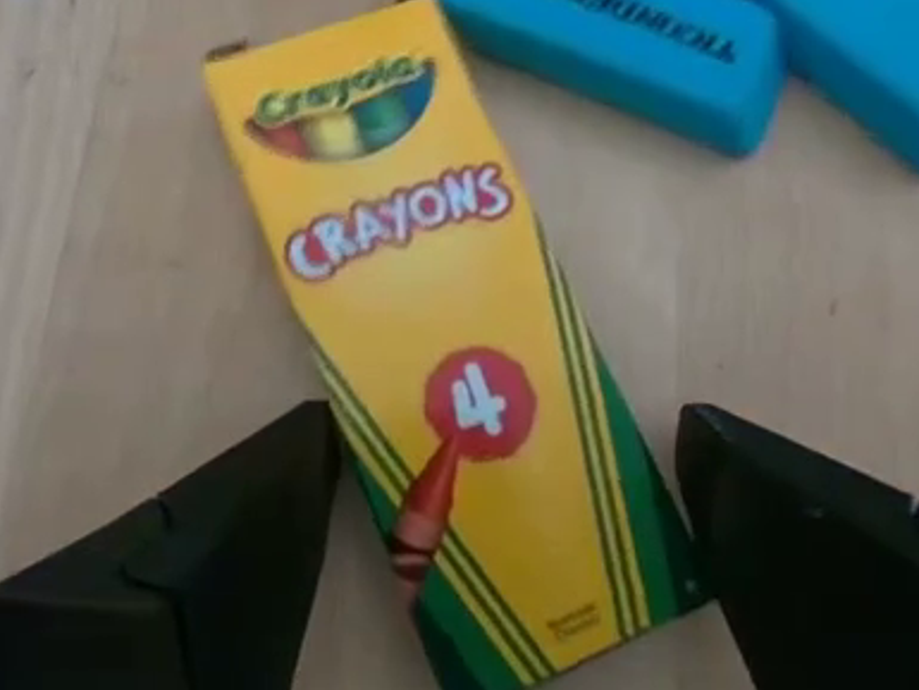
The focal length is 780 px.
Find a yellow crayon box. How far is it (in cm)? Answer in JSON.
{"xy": [516, 497], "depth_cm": 9.6}
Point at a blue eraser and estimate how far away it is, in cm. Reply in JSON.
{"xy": [898, 56], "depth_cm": 10.8}
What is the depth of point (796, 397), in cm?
10.3
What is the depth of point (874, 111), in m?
0.110
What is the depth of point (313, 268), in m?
0.101
